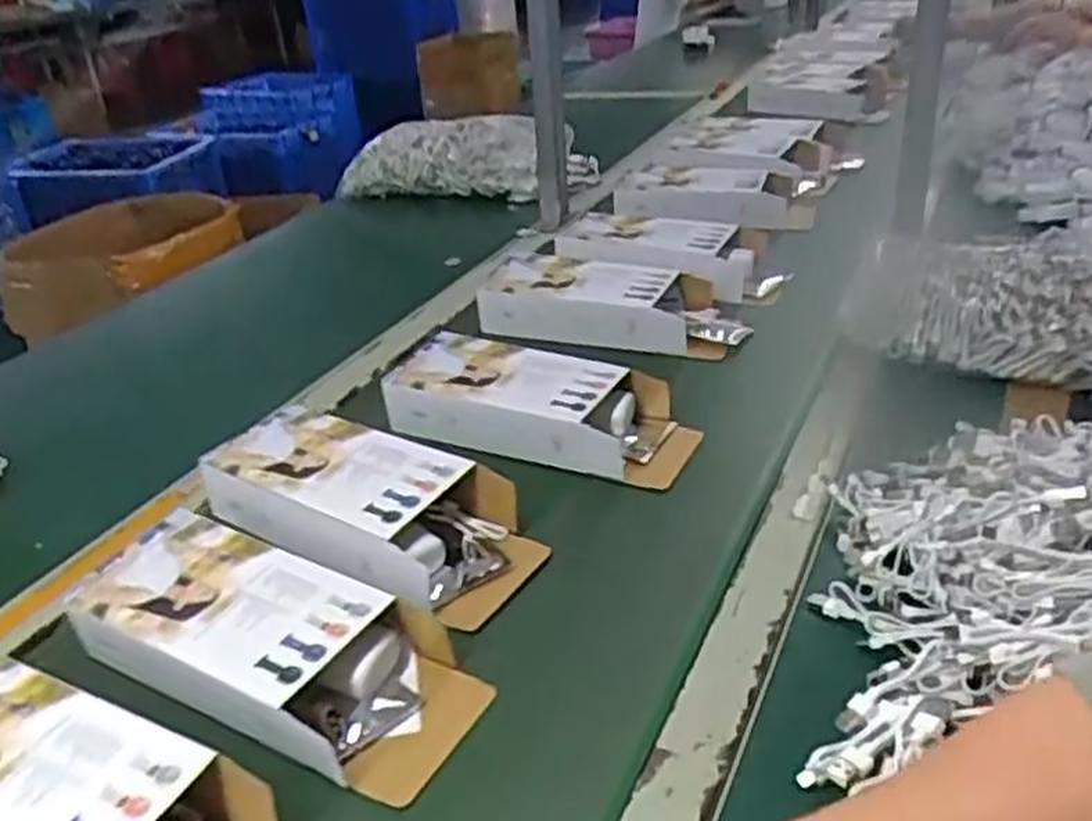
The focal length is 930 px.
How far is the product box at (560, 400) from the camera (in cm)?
77.9
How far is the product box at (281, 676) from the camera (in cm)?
55.2
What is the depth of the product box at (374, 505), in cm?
66.7
